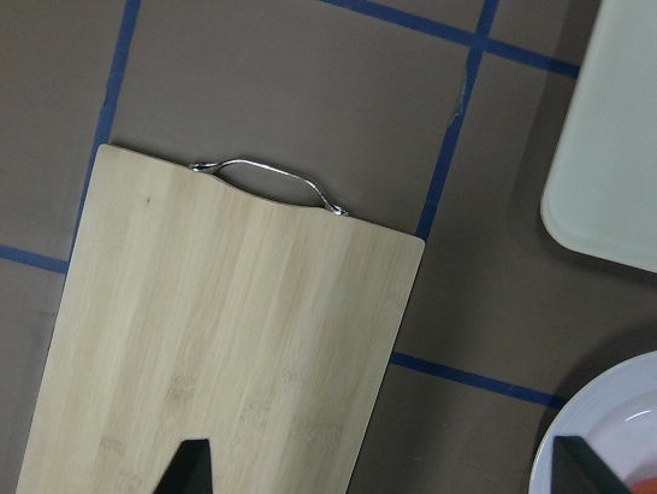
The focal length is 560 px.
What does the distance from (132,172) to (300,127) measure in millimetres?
125

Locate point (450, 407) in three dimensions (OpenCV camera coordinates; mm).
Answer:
(95, 125, 431)

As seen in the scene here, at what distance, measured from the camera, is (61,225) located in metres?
0.416

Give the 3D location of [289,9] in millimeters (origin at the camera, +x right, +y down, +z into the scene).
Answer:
(-28, -169, 398)

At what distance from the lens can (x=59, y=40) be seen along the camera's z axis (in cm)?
40.1

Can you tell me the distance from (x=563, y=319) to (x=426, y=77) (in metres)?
0.209

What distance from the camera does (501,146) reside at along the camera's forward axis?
40.8 centimetres

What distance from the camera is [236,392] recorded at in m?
0.420

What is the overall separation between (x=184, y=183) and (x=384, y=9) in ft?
0.622

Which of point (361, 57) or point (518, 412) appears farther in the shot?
point (518, 412)

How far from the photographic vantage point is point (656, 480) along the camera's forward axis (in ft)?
1.394

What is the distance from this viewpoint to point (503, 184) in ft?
1.349

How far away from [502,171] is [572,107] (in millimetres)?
65

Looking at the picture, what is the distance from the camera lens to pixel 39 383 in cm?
43.0

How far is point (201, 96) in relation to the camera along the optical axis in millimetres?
405

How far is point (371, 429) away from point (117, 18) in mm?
357

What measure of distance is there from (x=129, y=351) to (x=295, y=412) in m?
0.132

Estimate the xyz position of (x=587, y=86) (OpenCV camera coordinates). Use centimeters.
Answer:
(18.6, -11.5, 40.0)

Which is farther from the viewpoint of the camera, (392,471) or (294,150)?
(392,471)

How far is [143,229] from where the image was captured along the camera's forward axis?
0.407 meters

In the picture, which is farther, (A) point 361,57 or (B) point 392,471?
(B) point 392,471
